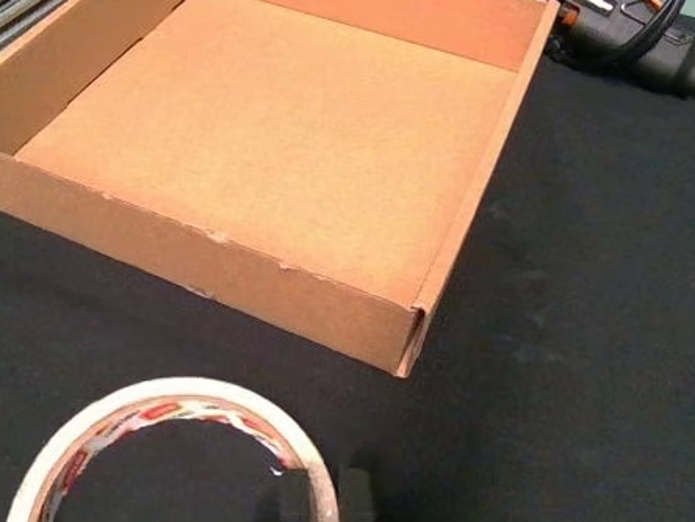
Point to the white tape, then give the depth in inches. column 166, row 516, 6.9 in
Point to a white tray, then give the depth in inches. The camera can't see the white tray from here.
